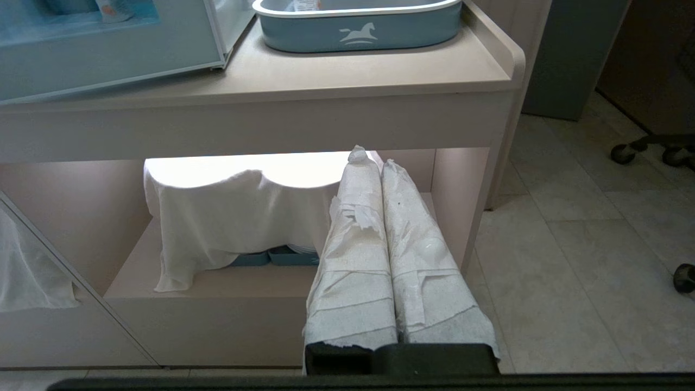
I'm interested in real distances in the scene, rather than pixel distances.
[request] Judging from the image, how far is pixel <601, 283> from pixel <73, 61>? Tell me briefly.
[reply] Estimated: 1.54 m.
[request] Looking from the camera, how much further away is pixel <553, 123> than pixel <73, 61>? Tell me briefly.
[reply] 1.45 m farther.
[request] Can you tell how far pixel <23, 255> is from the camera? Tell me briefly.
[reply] Looks like 0.79 m.
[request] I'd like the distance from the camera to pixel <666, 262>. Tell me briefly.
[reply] It's roughly 1.29 m from the lens.
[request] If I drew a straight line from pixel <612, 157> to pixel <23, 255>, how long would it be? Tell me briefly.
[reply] Approximately 2.21 m.
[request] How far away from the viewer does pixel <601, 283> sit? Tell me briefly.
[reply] Estimated at 1.23 m.
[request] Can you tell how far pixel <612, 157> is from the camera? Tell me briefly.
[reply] It's about 1.68 m away.
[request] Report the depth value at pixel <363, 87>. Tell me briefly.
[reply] It's about 0.45 m away.
